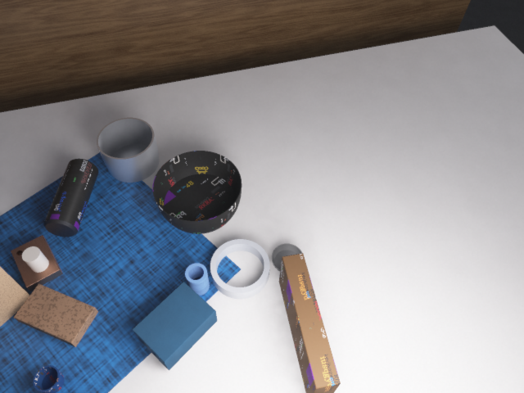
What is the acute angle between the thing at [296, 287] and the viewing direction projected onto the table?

~13 deg.

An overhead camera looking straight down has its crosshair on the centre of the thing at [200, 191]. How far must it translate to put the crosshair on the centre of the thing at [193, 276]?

~6 inches.

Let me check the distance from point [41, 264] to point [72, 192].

~5 inches.

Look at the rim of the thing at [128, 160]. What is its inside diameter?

~4 inches.

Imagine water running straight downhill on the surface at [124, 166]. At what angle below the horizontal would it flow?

~89 deg.

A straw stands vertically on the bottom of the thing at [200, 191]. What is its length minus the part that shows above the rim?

~2 inches.

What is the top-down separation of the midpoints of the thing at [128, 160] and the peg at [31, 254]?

~10 inches.

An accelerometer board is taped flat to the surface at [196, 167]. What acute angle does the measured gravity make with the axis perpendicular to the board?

~75 deg.

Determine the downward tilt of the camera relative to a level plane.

~55 deg.

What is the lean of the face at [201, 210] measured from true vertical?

~90 deg.

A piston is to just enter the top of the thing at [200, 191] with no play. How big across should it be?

~6 inches.

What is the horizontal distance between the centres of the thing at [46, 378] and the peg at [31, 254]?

~7 inches.

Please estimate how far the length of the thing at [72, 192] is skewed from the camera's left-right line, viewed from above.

~86 deg.

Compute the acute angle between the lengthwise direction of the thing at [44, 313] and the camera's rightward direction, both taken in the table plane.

~22 deg.

